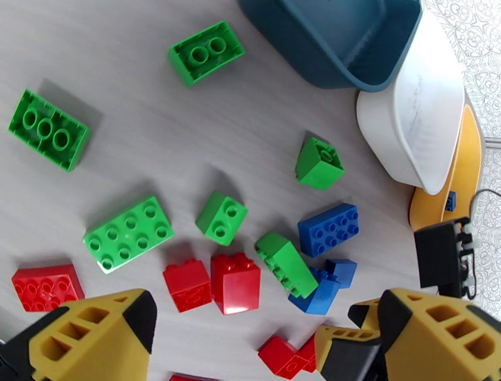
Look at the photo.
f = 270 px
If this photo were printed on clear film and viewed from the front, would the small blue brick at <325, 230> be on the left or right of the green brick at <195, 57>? right
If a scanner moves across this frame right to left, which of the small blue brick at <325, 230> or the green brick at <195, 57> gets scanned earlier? the small blue brick
